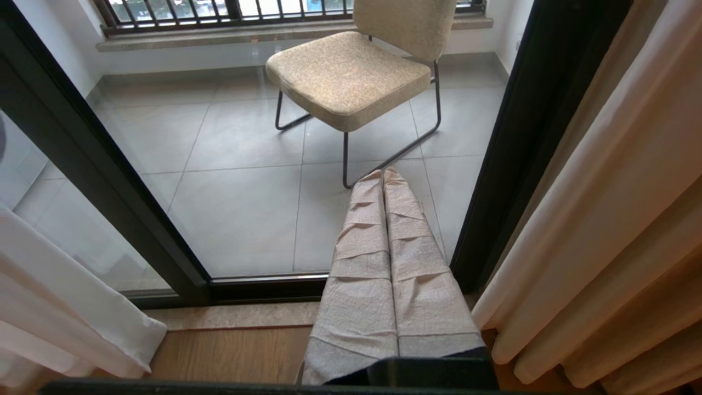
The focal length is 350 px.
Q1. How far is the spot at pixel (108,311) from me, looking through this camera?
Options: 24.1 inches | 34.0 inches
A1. 34.0 inches

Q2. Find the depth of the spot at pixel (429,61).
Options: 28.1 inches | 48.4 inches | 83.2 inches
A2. 48.4 inches

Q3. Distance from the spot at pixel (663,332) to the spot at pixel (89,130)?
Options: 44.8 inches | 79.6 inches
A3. 44.8 inches

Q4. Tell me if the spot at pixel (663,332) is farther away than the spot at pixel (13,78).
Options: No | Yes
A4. Yes

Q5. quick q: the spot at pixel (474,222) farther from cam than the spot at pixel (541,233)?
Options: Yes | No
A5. Yes

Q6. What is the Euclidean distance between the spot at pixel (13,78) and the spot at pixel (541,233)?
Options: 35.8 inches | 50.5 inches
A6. 35.8 inches

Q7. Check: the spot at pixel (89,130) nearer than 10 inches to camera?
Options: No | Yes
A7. No

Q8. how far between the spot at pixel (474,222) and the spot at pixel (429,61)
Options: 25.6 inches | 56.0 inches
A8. 25.6 inches

